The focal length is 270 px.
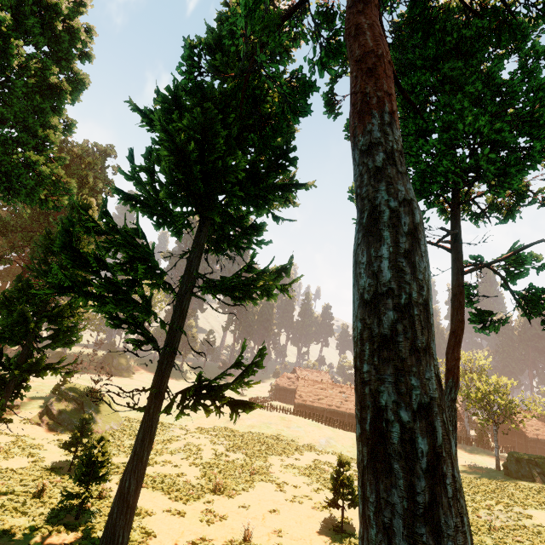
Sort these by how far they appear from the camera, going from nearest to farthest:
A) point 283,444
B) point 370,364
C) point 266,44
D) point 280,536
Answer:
point 370,364 < point 266,44 < point 280,536 < point 283,444

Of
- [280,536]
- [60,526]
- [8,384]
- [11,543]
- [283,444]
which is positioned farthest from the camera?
[283,444]

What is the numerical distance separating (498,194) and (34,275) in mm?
24504

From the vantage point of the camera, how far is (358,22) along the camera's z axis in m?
5.93

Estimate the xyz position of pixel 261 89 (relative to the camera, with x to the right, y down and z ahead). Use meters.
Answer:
(-0.50, -7.87, 11.73)

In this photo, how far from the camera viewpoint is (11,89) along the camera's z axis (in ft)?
33.4

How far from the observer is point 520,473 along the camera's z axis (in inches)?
1078

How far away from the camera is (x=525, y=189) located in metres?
14.3

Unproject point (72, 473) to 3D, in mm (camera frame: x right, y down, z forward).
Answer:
(-13397, 13511, 18281)

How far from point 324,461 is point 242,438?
938 cm

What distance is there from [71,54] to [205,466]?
27.7 meters

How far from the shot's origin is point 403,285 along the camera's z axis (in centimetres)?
309

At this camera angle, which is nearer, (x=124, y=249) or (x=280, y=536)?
(x=124, y=249)

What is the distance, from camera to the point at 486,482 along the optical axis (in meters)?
25.6

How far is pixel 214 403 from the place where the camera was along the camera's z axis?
9812mm

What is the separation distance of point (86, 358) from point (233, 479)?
59.4m

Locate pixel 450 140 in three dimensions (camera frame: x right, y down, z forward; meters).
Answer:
(7.54, -5.63, 11.58)

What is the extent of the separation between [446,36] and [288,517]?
27.7 metres

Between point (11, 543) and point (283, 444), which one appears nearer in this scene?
point (11, 543)

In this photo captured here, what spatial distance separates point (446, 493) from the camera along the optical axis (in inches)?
95.9

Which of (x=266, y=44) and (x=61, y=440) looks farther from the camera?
(x=61, y=440)

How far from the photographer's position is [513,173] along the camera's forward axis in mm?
10477

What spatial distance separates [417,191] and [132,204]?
14339 millimetres
